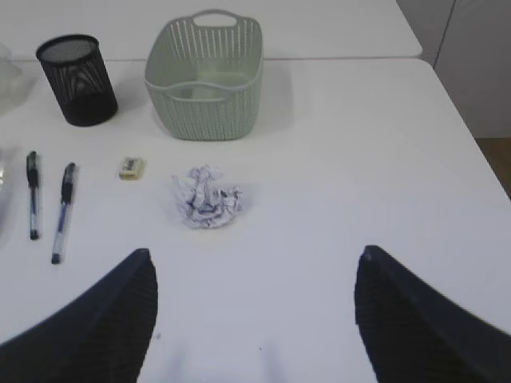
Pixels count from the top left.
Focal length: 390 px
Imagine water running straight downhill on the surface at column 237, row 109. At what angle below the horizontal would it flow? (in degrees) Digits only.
78
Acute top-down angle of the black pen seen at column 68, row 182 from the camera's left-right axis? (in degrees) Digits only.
78
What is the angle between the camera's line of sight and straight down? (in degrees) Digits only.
42
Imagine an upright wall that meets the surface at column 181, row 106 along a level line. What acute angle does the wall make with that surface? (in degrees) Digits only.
11
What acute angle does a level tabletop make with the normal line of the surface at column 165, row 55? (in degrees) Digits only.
6
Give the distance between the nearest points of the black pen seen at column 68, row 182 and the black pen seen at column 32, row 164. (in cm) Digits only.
1.8
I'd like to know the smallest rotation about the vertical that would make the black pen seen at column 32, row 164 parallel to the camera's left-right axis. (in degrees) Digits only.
66
